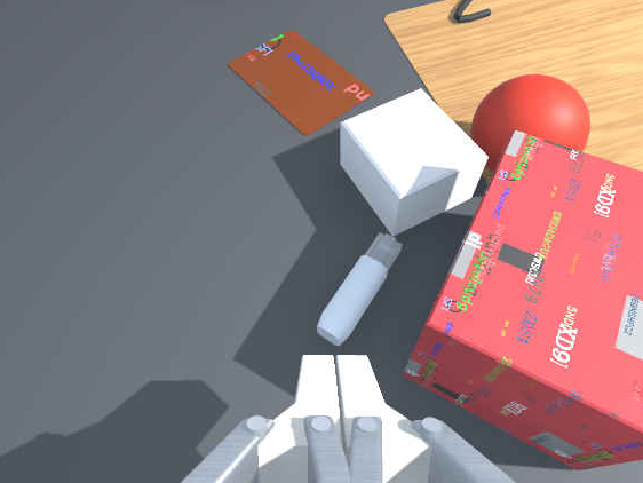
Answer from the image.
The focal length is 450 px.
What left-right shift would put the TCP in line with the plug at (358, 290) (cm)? right: 1.4 centimetres
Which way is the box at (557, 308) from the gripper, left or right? right
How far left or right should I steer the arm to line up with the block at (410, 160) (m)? right: 0.038 metres
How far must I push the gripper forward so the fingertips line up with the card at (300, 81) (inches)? around 7.1 inches
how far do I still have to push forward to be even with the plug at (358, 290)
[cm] around 5.6 centimetres
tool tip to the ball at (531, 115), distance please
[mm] around 139 millimetres
